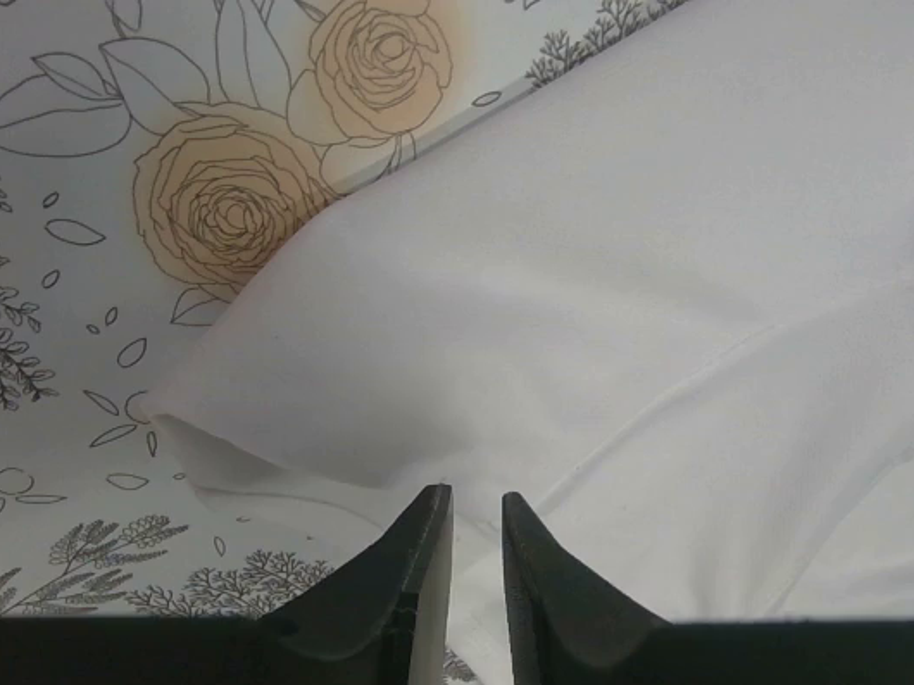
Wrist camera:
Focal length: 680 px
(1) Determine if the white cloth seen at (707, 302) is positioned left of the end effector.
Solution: No.
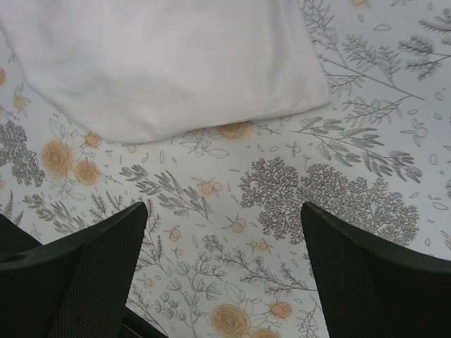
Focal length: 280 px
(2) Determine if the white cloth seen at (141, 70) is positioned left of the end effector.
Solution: Yes.
